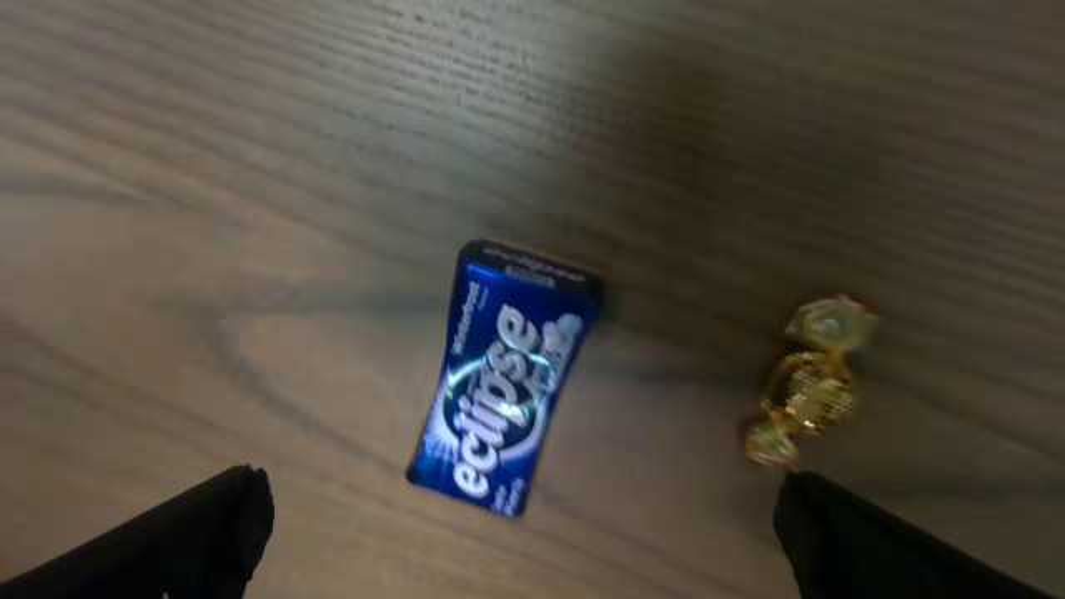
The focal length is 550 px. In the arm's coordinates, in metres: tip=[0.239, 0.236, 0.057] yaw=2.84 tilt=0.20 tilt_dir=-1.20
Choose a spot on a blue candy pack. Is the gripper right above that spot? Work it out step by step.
Blue candy pack: at (505, 396)
Going straight down, the gripper lands at: (556, 361)
Offset right in the image ≈ -0.013 m
Offset up in the image ≈ -0.011 m
Image right, in the arm's axes = (cos(yaw), sin(yaw)) = (cos(2.84), sin(2.84)) = (-0.955, 0.297)
Image up, in the arm's axes = (-sin(yaw), cos(yaw)) = (-0.297, -0.955)
Move = offset right × image right + offset up × image up = -0.013 × (-0.955, 0.297) + (-0.011) × (-0.297, -0.955) = (0.016, 0.007) m
New position = tip + move = (0.239, 0.236) + (0.016, 0.007) = (0.255, 0.243) m
Length of the move = √(0.016² + 0.007²) = 0.017 m
Lined up (within 0.02 m)? 0.017 < 0.02, so yes
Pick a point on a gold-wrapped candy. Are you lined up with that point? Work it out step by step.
Gold-wrapped candy: at (806, 383)
Going straight down, the gripper lands at: (556, 361)
Offset right in the image ≈ 0.068 m
Offset up in the image ≈ -0.006 m
Image right, in the arm's axes = (cos(yaw), sin(yaw)) = (cos(2.84), sin(2.84)) = (-0.955, 0.297)
Image up, in the arm's axes = (-sin(yaw), cos(yaw)) = (-0.297, -0.955)
Move = offset right × image right + offset up × image up = 0.068 × (-0.955, 0.297) + (-0.006) × (-0.297, -0.955) = (-0.063, 0.026) m
New position = tip + move = (0.239, 0.236) + (-0.063, 0.026) = (0.176, 0.262) m
Length of the move = √((-0.063)² + 0.026²) = 0.068 m
Lined up (within 0.02 m)? 0.068 ≥ 0.02, so no
